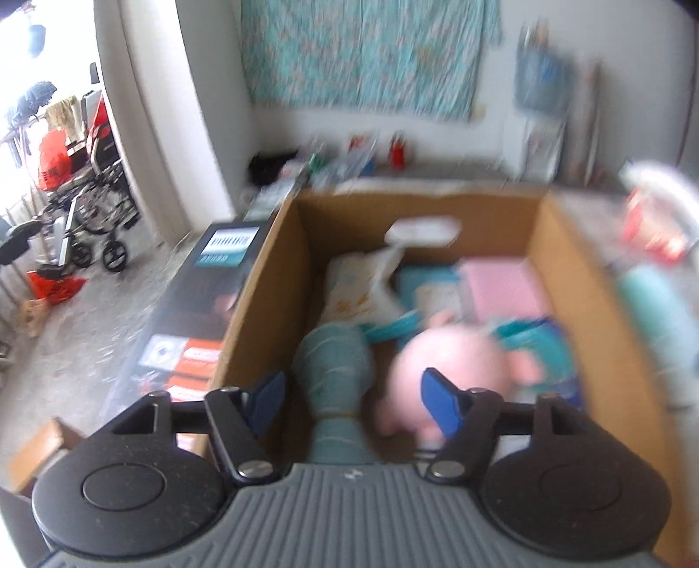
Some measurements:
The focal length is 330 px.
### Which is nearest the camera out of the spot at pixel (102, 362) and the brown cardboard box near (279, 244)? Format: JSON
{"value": "brown cardboard box near (279, 244)"}

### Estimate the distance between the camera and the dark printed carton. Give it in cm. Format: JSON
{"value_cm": 47.0}

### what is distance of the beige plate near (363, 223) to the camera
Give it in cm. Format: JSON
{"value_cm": null}

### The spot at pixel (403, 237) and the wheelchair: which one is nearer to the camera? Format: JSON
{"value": "spot at pixel (403, 237)"}

